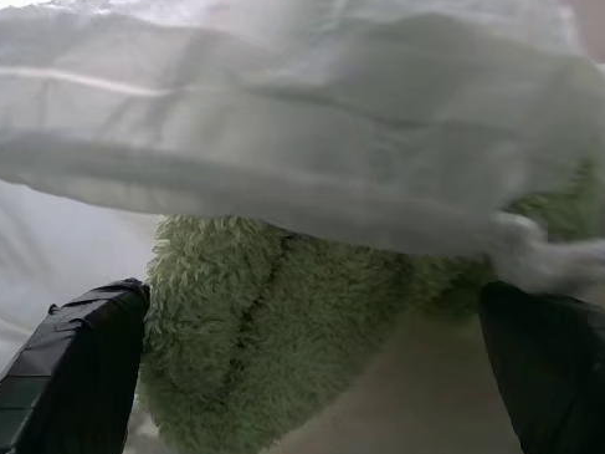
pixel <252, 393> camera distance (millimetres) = 95
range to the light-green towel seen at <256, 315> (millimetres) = 95
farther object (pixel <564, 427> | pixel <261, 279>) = pixel <261, 279>
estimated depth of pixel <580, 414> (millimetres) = 69
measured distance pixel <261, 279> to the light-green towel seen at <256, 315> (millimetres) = 8
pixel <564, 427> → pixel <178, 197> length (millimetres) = 69
